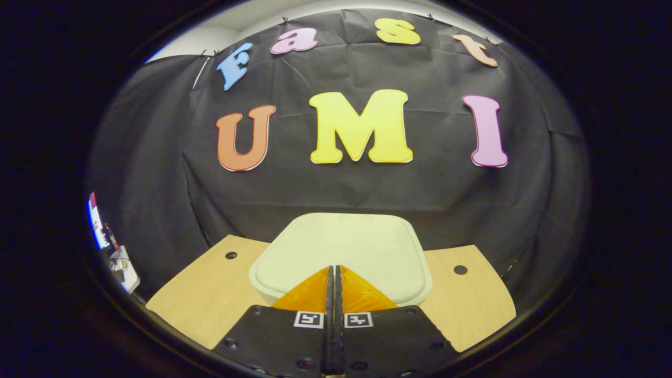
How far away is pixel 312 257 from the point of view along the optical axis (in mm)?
186

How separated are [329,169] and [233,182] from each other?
1.433 ft

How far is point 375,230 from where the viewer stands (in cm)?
24.3

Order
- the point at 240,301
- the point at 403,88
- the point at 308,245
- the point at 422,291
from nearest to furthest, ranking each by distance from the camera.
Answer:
the point at 422,291 < the point at 308,245 < the point at 240,301 < the point at 403,88

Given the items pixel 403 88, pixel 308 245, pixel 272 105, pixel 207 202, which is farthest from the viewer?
pixel 207 202

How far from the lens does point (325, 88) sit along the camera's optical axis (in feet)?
1.616

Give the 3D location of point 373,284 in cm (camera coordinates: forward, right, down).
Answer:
(14.0, 3.4, 10.0)

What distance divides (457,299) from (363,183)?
537 millimetres

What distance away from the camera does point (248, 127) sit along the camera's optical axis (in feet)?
1.872

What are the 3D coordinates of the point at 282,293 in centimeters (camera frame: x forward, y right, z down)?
(13.0, -5.5, 10.9)

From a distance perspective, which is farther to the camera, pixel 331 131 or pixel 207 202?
pixel 207 202

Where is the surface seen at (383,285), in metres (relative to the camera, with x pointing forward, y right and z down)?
(0.138, 0.043, 0.101)

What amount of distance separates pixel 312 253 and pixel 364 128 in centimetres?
47.1

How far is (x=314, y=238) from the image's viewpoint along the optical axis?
0.226 metres

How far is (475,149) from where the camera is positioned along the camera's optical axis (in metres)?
0.399

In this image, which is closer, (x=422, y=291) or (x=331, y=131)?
(x=422, y=291)

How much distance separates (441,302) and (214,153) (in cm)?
106.8

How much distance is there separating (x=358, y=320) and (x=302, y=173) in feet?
1.881

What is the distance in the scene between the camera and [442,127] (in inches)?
16.99

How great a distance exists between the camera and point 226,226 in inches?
28.44

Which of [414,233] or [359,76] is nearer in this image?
[414,233]

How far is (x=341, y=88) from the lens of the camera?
483 mm

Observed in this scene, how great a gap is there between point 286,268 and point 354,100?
0.571 metres
